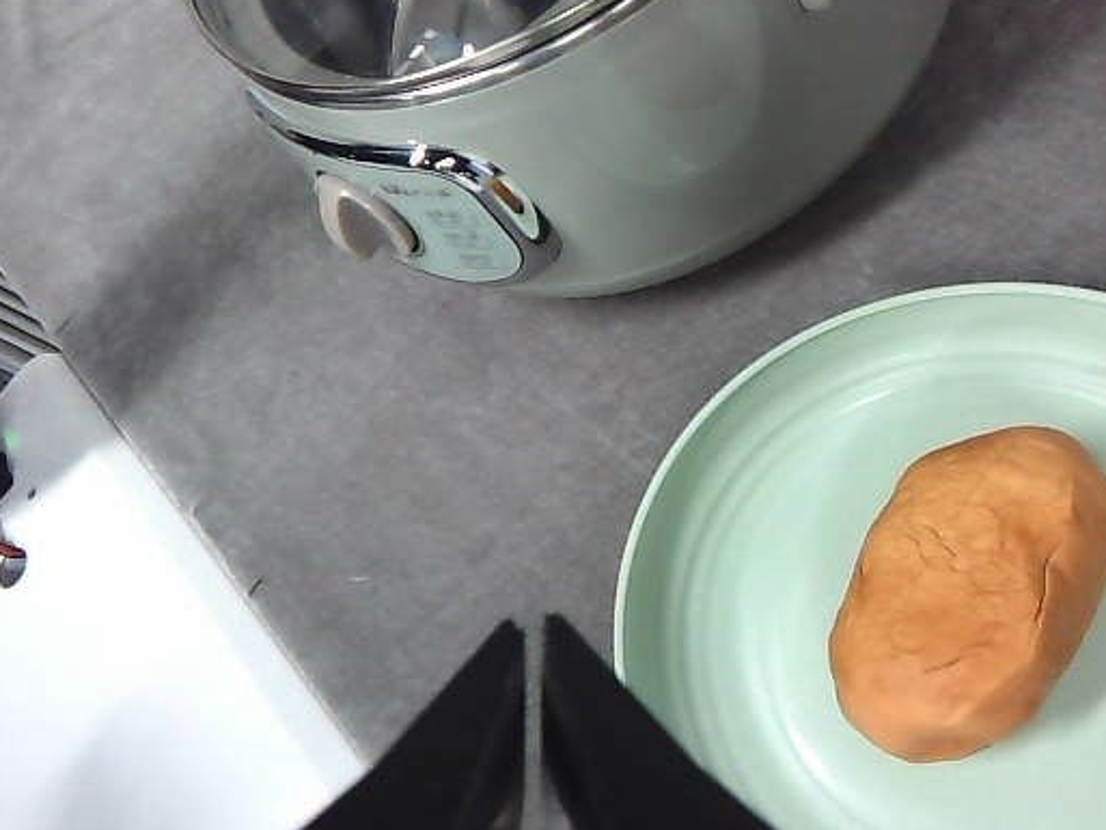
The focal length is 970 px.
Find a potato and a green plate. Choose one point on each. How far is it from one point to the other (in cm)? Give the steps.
Potato: pixel (988, 555), depth ≈ 23.1 cm
Green plate: pixel (1068, 820), depth ≈ 24.8 cm
Difference across the image ≈ 7.5 cm
Depth difference = 24.8 - 23.1 = 1.7 cm
Straight-line distance = sqrt(difference across the image^2 + depth difference^2) = sqrt(7.5^2 + 1.7^2) = 7.7 cm
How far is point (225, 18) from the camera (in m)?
0.33
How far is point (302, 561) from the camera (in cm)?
39.7
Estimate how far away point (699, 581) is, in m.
0.31
